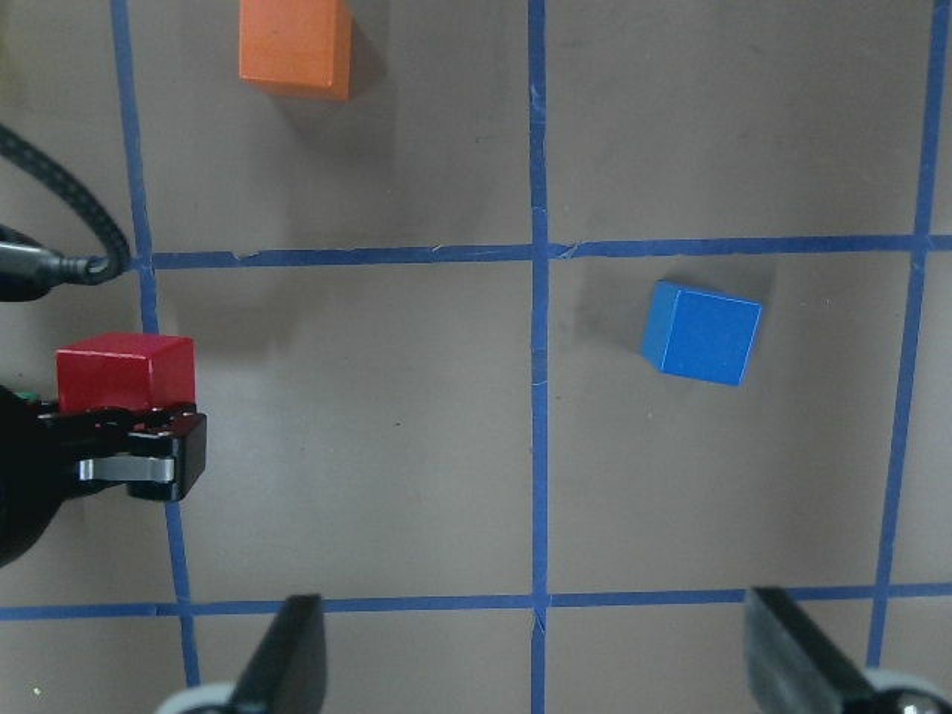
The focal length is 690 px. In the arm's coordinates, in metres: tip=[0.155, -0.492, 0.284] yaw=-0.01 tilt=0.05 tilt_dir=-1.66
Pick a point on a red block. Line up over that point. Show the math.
Red block: at (127, 371)
Spot straight below the gripper: (500, 383)
Error right in the picture ≈ -0.183 m
Error up in the picture ≈ 0.029 m
Picture right, in the arm's axes = (cos(yaw), sin(yaw)) = (cos(-0.01), sin(-0.01)) = (1.000, -0.010)
Picture up, in the arm's axes = (-sin(yaw), cos(yaw)) = (0.010, 1.000)
Move = error right · picture right + error up · picture up = -0.183 · (1.000, -0.010) + 0.029 · (0.010, 1.000) = (-0.183, 0.031) m
Target = tip + move = (0.155, -0.492) + (-0.183, 0.031) = (-0.028, -0.461) m
Length of the move = √((-0.183)² + 0.031²) = 0.186 m
Lined up before the move (within 0.02 m)? 0.186 ≥ 0.02, so no
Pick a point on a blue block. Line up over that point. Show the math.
Blue block: at (699, 333)
Spot straight below the gripper: (500, 383)
Error right in the picture ≈ 0.112 m
Error up in the picture ≈ 0.037 m
Picture right, in the arm's axes = (cos(yaw), sin(yaw)) = (cos(-0.01), sin(-0.01)) = (1.000, -0.010)
Picture up, in the arm's axes = (-sin(yaw), cos(yaw)) = (0.010, 1.000)
Move = error right · picture right + error up · picture up = 0.112 · (1.000, -0.010) + 0.037 · (0.010, 1.000) = (0.112, 0.036) m
Target = tip + move = (0.155, -0.492) + (0.112, 0.036) = (0.267, -0.456) m
Length of the move = √(0.112² + 0.036²) = 0.118 m
Lined up before the move (within 0.02 m)? 0.118 ≥ 0.02, so no
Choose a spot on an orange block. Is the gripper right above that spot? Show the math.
Orange block: at (295, 40)
Spot straight below the gripper: (500, 383)
Error right in the picture ≈ -0.107 m
Error up in the picture ≈ 0.195 m
Picture right, in the arm's axes = (cos(yaw), sin(yaw)) = (cos(-0.01), sin(-0.01)) = (1.000, -0.010)
Picture up, in the arm's axes = (-sin(yaw), cos(yaw)) = (0.010, 1.000)
Move = error right · picture right + error up · picture up = -0.107 · (1.000, -0.010) + 0.195 · (0.010, 1.000) = (-0.105, 0.196) m
Target = tip + move = (0.155, -0.492) + (-0.105, 0.196) = (0.050, -0.296) m
Length of the move = √((-0.105)² + 0.196²) = 0.222 m
Lined up (within 0.02 m)? 0.222 ≥ 0.02, so no
